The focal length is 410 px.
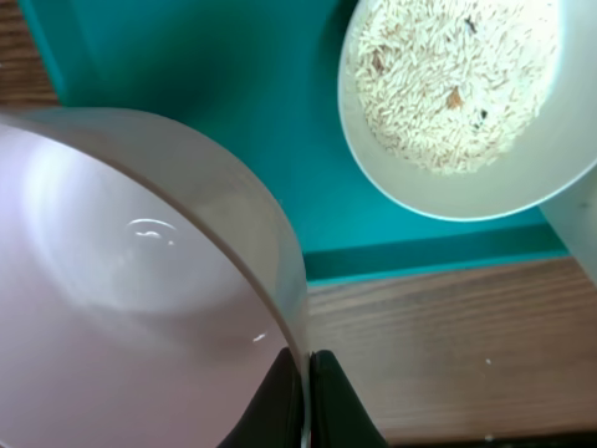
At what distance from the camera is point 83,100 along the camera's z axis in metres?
0.195

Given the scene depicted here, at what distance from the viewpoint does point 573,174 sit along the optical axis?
0.548 feet

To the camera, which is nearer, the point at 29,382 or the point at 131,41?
the point at 29,382

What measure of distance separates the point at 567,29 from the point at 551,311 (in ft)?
0.609

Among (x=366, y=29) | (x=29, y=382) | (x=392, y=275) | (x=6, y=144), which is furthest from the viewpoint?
(x=392, y=275)

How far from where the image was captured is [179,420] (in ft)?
0.448

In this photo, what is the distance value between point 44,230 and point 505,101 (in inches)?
7.64

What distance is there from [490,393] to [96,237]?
306 mm

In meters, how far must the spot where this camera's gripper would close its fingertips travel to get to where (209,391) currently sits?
0.060

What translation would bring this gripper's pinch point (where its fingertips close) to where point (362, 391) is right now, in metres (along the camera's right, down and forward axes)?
(0.049, 0.095, 0.215)

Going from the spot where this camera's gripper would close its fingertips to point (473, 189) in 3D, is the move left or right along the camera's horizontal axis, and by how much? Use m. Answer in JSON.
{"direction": "right", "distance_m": 0.082}

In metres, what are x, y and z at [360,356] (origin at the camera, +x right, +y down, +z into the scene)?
(0.045, 0.096, 0.292)

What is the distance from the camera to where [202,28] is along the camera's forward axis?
0.184m

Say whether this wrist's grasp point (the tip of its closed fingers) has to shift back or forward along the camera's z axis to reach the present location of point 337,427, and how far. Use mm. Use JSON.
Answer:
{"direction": "back", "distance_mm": 36}

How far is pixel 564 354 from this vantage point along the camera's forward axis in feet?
0.947

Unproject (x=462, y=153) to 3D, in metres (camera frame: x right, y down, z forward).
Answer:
(0.079, -0.034, 0.193)

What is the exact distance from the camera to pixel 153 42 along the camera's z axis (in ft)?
0.615

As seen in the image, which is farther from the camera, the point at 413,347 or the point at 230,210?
the point at 413,347

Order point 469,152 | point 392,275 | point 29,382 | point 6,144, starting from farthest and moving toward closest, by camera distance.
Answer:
1. point 392,275
2. point 469,152
3. point 29,382
4. point 6,144

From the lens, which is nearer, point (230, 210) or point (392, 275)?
point (230, 210)

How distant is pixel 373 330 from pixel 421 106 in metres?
0.161

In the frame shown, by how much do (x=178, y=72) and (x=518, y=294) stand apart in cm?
24.4

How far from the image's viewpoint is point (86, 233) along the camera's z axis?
0.139 metres

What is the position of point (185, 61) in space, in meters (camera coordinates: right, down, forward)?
(-0.053, -0.077, 0.191)

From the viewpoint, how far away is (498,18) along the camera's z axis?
166 millimetres

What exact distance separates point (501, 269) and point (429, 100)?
132 millimetres

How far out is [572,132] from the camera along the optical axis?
0.172 m
